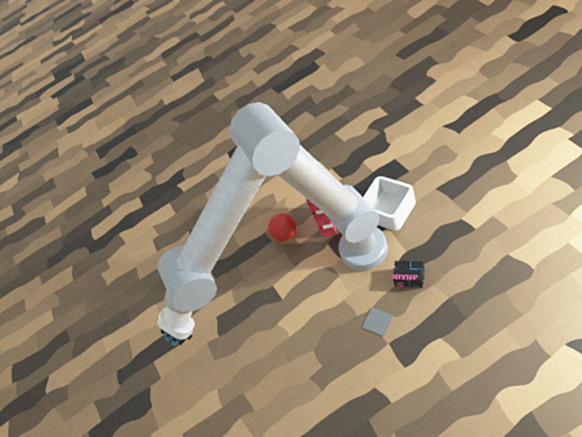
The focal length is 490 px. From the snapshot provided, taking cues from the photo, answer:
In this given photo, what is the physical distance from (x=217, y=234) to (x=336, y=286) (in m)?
0.430

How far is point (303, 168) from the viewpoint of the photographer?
0.939 metres

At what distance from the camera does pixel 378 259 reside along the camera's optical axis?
123.0 centimetres

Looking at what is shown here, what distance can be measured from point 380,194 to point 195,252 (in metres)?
0.619

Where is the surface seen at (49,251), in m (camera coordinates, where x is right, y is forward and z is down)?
(-0.823, 1.672, 0.113)

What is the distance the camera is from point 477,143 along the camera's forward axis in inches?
54.06

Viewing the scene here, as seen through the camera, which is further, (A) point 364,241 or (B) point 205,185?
(B) point 205,185

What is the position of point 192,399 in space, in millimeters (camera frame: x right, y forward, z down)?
(-241, 1197, 440)

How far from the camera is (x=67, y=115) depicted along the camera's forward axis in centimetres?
215.4

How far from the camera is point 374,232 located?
1.268 m

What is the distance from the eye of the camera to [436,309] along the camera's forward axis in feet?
3.726

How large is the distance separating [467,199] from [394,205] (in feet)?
0.621

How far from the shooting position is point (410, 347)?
43.48 inches

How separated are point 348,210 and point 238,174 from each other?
30.7 centimetres

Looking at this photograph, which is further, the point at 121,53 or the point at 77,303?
the point at 121,53

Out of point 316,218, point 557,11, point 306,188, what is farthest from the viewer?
point 557,11

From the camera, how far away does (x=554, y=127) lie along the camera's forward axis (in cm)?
132.4
